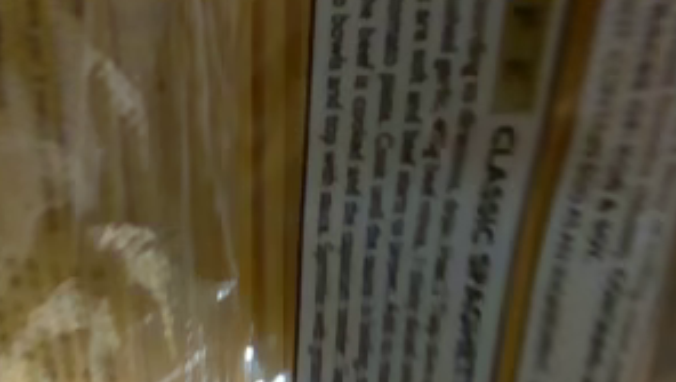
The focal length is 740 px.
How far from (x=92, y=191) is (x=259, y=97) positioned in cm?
1.8

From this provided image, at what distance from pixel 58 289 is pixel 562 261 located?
0.047 m

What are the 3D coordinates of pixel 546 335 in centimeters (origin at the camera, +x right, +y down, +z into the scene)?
(1.8, 1.3, 7.0)

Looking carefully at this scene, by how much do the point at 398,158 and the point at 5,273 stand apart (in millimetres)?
41

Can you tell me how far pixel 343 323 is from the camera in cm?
6.7

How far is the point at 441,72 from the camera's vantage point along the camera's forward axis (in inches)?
2.40

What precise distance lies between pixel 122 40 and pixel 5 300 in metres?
0.031

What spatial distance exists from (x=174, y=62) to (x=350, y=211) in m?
0.019

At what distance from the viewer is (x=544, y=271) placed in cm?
6.7

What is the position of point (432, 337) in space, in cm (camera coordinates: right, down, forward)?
(0.8, 1.3, 6.8)

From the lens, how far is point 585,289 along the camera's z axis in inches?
2.71

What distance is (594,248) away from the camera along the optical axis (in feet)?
0.222

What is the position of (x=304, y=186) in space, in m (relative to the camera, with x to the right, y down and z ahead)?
(-0.003, 0.000, 0.064)

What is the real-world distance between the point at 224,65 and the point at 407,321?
0.028 metres

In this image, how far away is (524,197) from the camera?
0.065m

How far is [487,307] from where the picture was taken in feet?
0.222

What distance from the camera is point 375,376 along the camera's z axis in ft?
0.227

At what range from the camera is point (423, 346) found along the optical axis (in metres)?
0.068
